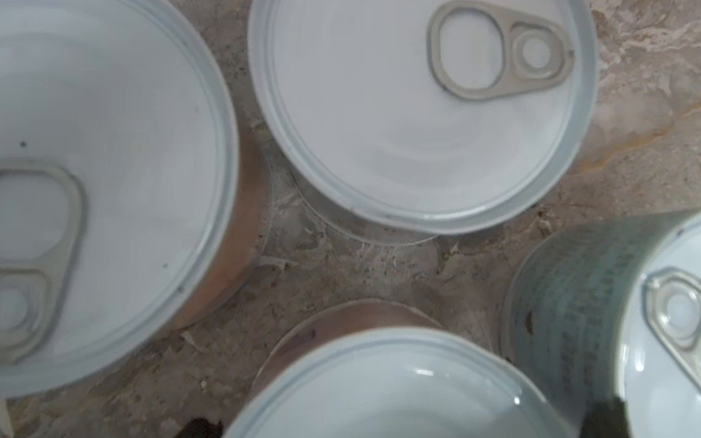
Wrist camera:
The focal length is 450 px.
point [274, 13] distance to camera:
9.1 cm
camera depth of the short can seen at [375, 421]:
8.4 cm
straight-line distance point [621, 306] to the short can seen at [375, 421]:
5.6 cm
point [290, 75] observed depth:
9.0 cm
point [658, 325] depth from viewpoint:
9.1 cm
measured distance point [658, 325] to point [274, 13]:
10.1 cm
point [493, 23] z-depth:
9.4 cm
